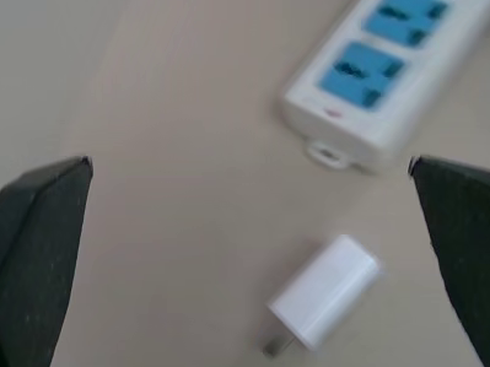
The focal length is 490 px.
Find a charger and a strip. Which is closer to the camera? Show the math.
Charger: at (323, 293), depth ≈ 19.3 cm
Strip: at (405, 14), depth ≈ 25.3 cm
Depths: 19.3 < 25.3
Answer: charger
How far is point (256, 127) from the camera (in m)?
0.283
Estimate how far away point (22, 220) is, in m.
0.070
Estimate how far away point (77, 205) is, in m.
0.096
